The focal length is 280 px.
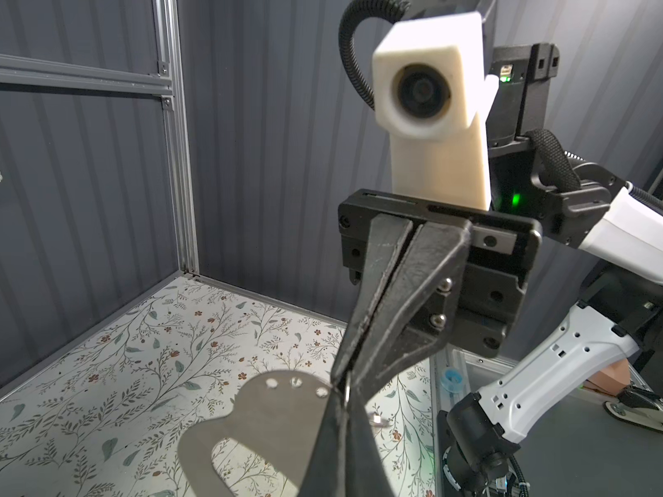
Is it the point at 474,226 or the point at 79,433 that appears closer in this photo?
the point at 474,226

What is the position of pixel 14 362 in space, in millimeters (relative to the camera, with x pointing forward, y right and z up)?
(517, -559, -189)

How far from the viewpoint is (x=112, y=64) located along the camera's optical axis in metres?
0.544

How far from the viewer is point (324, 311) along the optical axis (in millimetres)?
812

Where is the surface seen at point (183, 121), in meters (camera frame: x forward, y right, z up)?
(0.696, -0.359, 0.290)

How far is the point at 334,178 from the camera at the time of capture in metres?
0.648

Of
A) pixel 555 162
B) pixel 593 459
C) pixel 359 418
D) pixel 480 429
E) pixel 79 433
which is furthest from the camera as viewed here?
pixel 593 459

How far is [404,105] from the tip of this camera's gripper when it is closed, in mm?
102

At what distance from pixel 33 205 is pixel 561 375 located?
2.755 ft

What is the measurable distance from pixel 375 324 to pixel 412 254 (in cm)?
3.4

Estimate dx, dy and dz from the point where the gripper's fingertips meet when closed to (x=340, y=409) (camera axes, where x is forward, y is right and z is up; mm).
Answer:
(-12, -1, 5)

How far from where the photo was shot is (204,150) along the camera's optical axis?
717mm

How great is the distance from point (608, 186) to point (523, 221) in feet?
0.634

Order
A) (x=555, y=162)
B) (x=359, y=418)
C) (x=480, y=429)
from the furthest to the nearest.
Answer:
1. (x=480, y=429)
2. (x=555, y=162)
3. (x=359, y=418)

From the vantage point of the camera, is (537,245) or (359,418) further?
(537,245)

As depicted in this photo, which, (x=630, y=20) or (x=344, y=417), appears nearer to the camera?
(x=344, y=417)

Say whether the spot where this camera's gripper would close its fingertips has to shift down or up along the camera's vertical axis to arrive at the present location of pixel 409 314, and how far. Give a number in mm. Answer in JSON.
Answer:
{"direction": "up", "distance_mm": 25}

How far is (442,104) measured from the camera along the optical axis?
9.4 centimetres

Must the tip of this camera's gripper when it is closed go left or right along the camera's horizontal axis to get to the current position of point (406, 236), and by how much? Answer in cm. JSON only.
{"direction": "right", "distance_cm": 3.1}

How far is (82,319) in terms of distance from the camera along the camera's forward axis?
0.615m

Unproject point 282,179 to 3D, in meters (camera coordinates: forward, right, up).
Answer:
(0.687, -0.117, 0.157)

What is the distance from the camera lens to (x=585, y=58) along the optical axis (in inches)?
17.62

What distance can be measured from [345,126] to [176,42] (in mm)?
411

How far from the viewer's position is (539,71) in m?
0.171

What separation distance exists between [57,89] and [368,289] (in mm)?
644

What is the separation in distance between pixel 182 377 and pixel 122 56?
0.596 metres

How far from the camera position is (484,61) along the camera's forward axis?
0.308 ft
